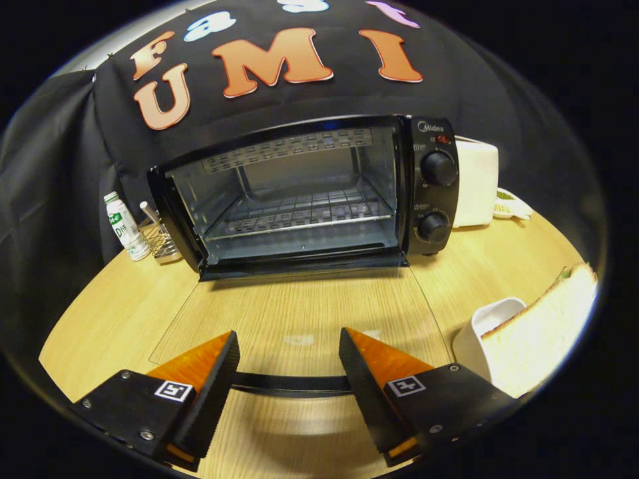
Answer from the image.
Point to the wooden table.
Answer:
(122, 313)
